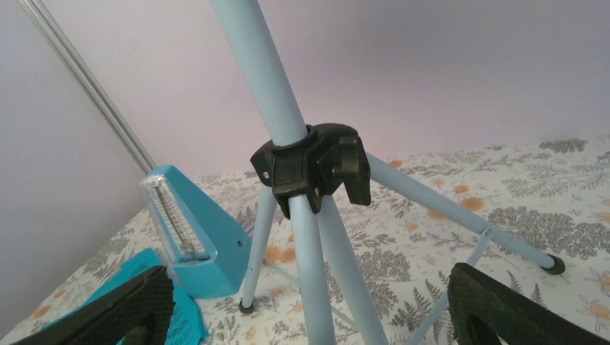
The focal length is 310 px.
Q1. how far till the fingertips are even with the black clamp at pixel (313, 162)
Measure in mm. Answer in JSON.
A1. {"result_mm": 73}

